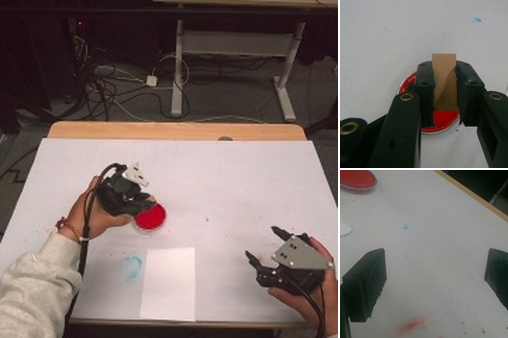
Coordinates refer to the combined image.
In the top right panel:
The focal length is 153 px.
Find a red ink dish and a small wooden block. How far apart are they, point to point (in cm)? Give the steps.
Red ink dish: at (444, 121), depth ≈ 16.9 cm
Small wooden block: at (445, 79), depth ≈ 10.1 cm
Offset across the image ≈ 4.5 cm
Depth offset = 16.9 − 10.1 = 6.8 cm
Total distance = √(offset across the image² + depth offset²) = √(4.5² + 6.8²) = 8.2 cm
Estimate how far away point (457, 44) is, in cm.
21.2
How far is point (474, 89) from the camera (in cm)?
8.1
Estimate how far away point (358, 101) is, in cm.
19.5
